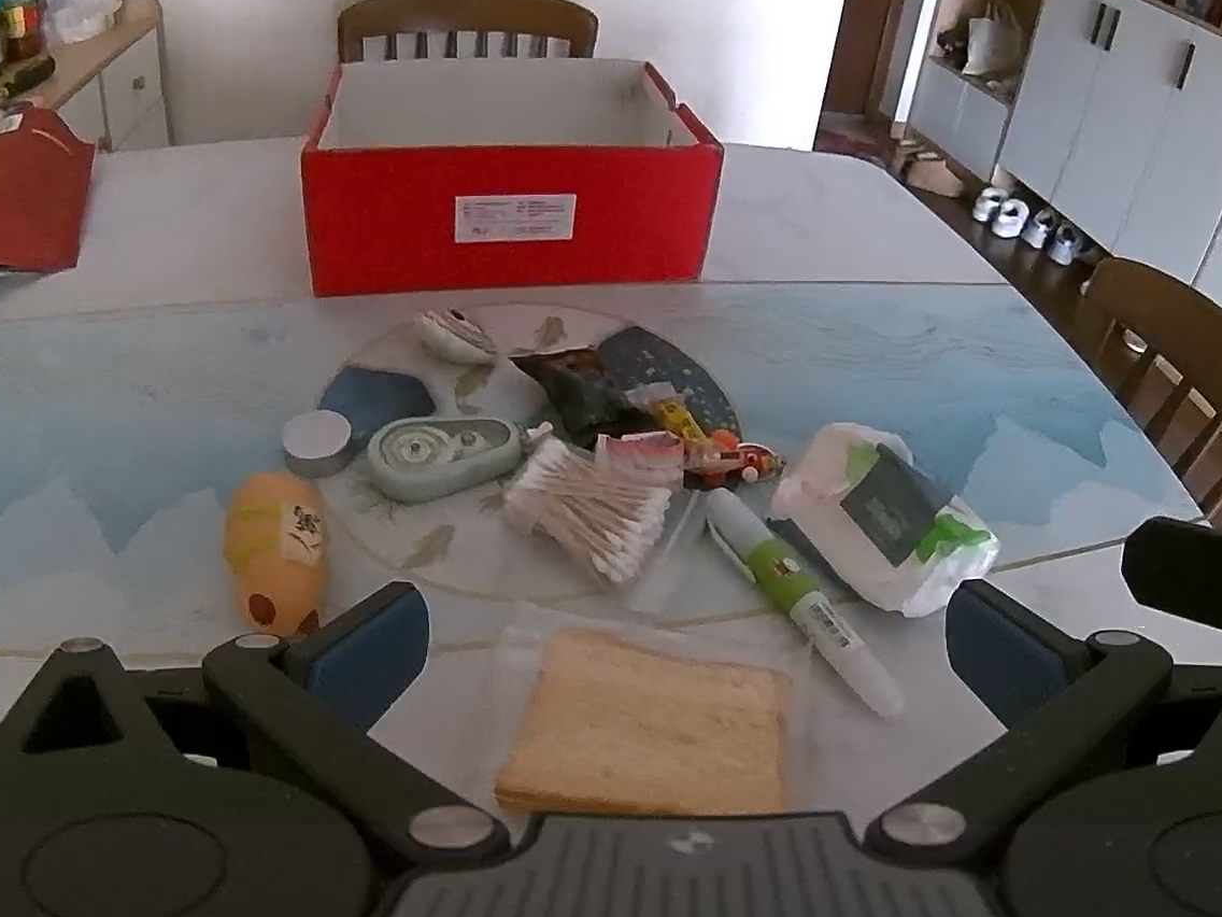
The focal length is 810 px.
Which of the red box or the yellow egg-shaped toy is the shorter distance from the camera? The yellow egg-shaped toy.
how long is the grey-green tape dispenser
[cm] 8.1 cm.
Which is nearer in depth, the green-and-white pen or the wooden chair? The green-and-white pen.
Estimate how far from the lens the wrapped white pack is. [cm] 37.3 cm.
